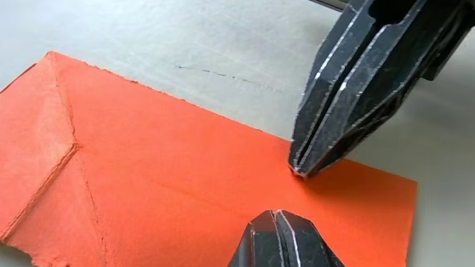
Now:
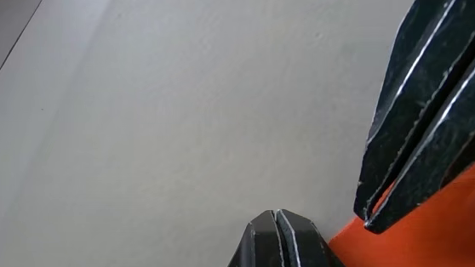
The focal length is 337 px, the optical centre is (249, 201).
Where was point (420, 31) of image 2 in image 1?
on the gripper
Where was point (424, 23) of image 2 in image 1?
on the gripper
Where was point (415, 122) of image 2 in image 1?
on the gripper
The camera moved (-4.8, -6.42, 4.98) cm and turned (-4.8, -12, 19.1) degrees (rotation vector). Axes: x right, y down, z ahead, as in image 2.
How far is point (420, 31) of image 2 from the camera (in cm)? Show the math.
Match in image 1: it moves with the camera, so can't triangulate
Depth by eye ≈ 6.3 cm
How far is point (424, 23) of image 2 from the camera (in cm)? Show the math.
Match in image 1: it moves with the camera, so can't triangulate
Depth by eye ≈ 6.3 cm
